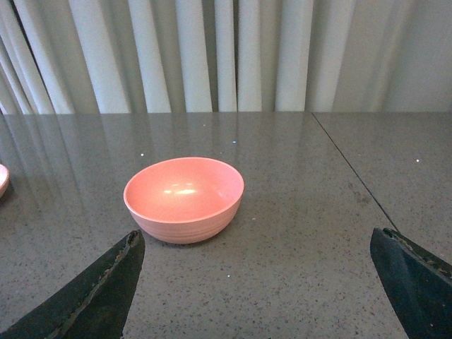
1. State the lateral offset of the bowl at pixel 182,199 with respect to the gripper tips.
left 6.9 cm
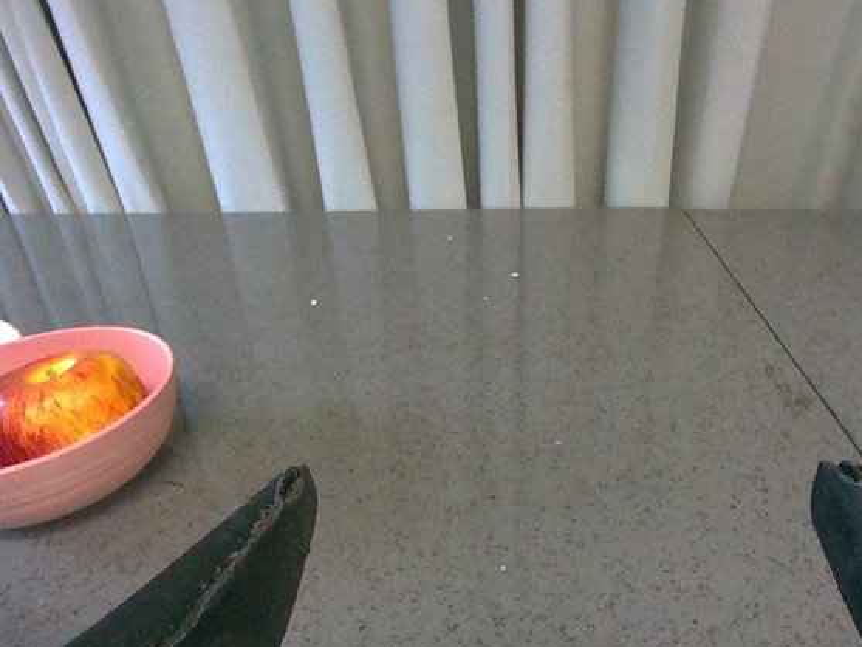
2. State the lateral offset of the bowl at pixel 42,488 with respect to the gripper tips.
left 21.2 cm
